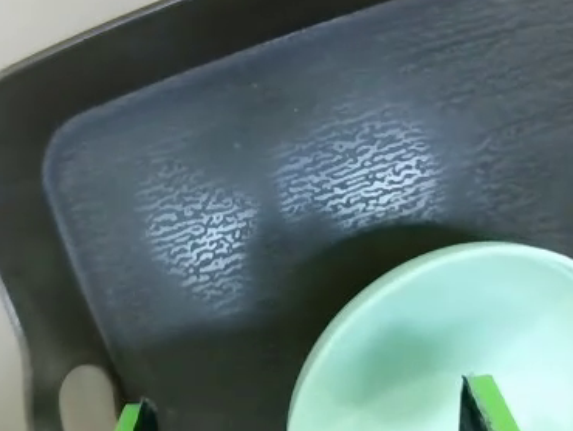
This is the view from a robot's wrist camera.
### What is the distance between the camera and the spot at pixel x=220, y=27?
173 millimeters

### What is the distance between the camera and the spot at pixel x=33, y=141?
170 millimeters

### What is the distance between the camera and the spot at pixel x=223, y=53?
180 millimeters

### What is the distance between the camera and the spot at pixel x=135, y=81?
174 millimeters

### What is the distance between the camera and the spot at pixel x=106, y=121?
176 millimeters

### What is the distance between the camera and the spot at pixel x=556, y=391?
171 millimeters

